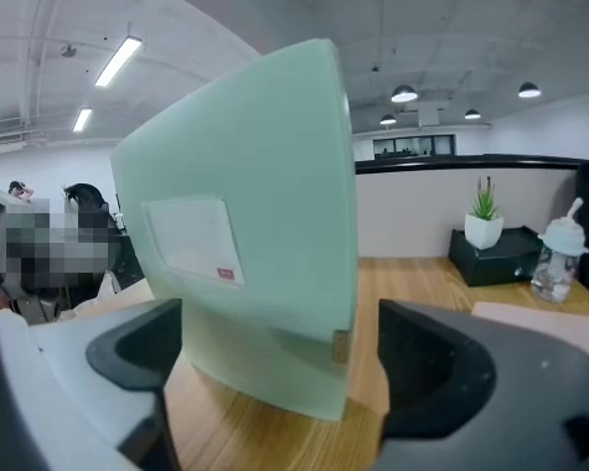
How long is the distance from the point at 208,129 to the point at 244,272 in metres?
0.09

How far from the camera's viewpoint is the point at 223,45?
208.4 cm

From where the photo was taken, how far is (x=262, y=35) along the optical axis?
1.03m

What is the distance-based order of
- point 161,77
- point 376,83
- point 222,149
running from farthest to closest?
point 376,83, point 161,77, point 222,149

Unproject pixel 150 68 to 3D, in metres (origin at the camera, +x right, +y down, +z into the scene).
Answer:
(-2.530, -2.903, 1.940)

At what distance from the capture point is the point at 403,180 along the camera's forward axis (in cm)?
42.3

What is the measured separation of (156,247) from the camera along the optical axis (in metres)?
0.15

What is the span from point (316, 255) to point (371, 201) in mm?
435

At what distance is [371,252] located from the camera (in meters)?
0.52

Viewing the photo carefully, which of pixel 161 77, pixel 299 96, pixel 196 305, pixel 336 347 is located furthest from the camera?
pixel 161 77

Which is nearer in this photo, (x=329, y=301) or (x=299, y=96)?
(x=299, y=96)

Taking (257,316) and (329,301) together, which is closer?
(329,301)

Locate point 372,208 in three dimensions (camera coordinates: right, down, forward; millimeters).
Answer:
(207, -67, 476)

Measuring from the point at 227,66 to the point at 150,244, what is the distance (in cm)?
434.0

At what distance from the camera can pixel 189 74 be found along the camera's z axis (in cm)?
251.9

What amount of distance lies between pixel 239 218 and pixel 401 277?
0.44 meters

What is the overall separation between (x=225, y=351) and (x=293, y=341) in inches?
3.79

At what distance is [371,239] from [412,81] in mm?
5197

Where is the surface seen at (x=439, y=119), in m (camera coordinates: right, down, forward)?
(4.299, -3.148, 4.084)

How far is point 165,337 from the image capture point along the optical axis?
65 mm

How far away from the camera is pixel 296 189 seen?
3.14 inches

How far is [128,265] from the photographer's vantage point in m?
0.81

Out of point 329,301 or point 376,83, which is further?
point 376,83
